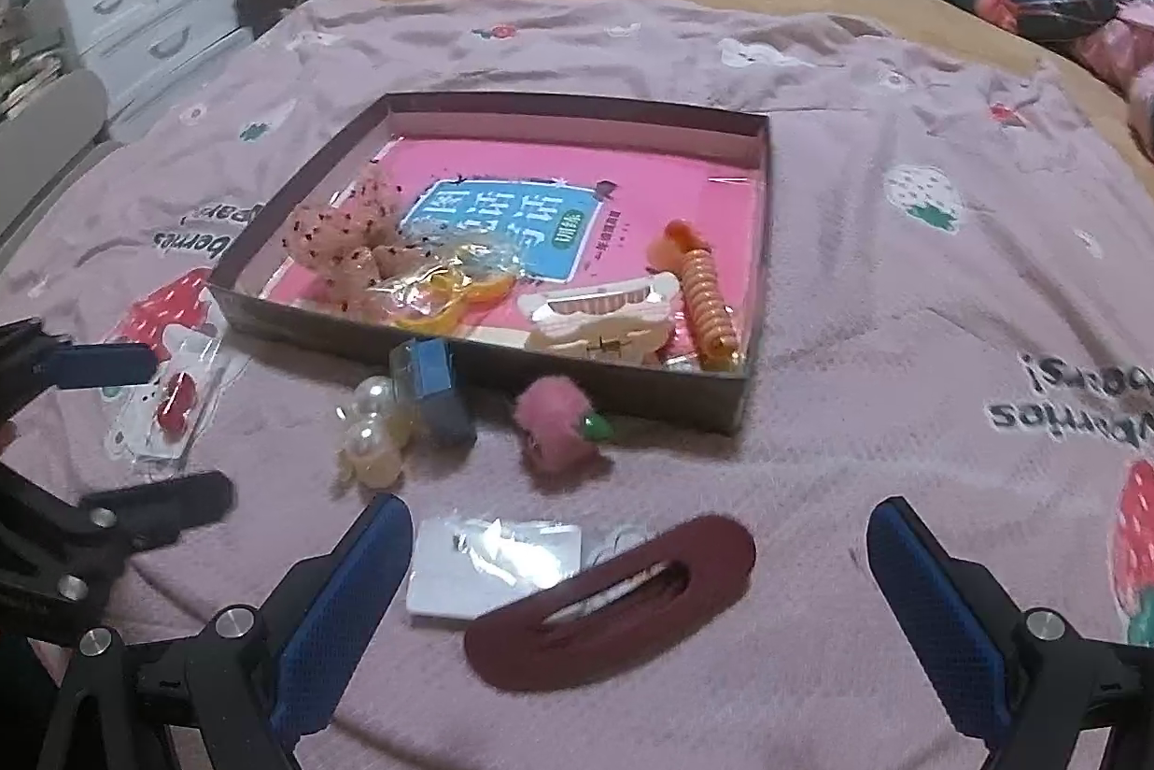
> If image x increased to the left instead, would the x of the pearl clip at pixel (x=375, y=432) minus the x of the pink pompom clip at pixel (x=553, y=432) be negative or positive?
positive
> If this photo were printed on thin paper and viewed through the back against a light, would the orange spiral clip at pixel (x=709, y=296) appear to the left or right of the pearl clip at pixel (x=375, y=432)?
left
